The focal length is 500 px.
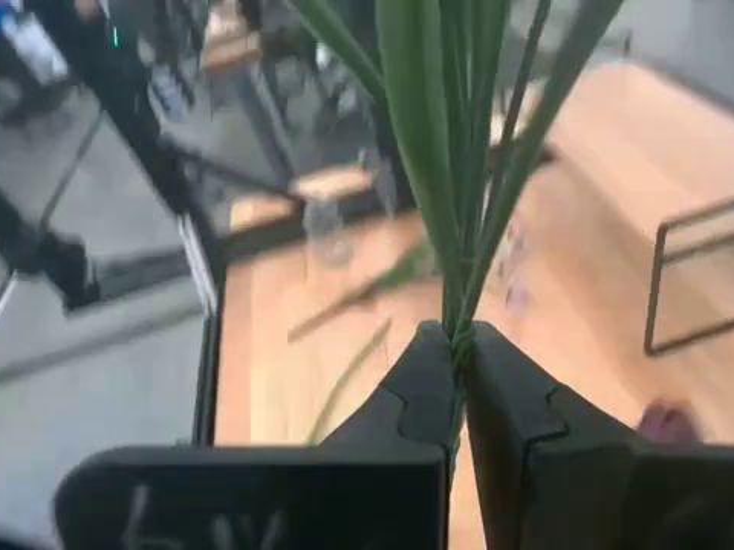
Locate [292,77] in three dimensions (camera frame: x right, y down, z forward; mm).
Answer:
(-471, -1270, 3190)

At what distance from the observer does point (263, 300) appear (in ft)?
2.55

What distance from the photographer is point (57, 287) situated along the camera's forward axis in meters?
0.84

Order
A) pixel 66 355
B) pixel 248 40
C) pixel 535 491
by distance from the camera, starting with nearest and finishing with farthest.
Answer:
pixel 535 491
pixel 248 40
pixel 66 355

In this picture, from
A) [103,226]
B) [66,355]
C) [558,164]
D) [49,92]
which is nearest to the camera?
[558,164]

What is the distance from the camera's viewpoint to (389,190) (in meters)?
0.85

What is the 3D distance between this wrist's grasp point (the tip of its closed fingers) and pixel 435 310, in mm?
560

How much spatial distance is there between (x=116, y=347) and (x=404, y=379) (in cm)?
225.0

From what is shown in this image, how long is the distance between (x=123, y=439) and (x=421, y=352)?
1.89m

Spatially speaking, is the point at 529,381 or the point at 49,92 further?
the point at 49,92

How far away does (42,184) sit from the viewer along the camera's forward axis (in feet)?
11.12

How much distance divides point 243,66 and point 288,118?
96.8cm

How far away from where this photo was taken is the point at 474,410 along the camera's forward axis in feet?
0.27

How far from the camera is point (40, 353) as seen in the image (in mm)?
2170

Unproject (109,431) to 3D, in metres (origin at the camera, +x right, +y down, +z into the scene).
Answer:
(-0.880, 0.537, 1.744)

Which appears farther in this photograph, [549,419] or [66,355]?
[66,355]

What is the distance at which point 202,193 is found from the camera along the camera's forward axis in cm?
80.3

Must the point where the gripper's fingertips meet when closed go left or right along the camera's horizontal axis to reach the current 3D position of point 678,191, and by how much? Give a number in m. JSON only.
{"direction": "right", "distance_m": 0.300}

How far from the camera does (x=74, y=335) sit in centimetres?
220.5

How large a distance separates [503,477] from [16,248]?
915mm

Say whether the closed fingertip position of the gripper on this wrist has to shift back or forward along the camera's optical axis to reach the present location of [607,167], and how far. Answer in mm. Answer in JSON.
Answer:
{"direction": "forward", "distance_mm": 433}

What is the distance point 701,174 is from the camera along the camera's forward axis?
49.0 centimetres

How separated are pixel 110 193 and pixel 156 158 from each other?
2.68 meters

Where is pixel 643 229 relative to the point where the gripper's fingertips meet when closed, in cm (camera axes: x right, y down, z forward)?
(24.9, -6.1, 35.1)

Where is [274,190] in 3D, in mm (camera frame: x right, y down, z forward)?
(-146, -136, 800)

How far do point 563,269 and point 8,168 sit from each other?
430.8 cm

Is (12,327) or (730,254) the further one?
(12,327)
